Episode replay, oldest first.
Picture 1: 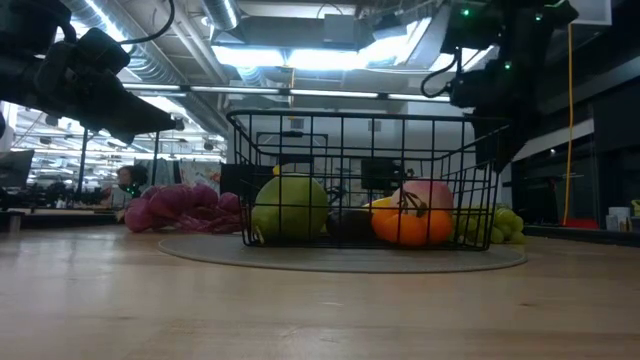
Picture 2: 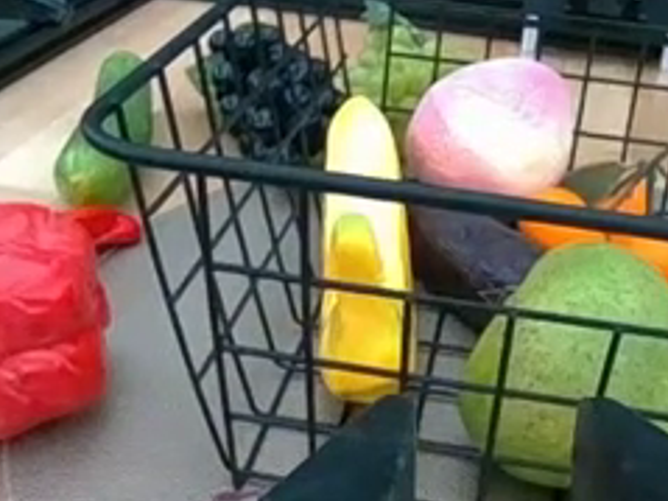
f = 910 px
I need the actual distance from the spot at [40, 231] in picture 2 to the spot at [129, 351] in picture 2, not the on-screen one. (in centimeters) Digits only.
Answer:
7.2
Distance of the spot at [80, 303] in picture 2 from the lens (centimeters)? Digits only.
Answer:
30.6
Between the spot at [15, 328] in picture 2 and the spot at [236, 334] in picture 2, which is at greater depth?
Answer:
spot at [236, 334] in picture 2
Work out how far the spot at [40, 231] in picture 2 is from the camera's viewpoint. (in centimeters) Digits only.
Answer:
31.3
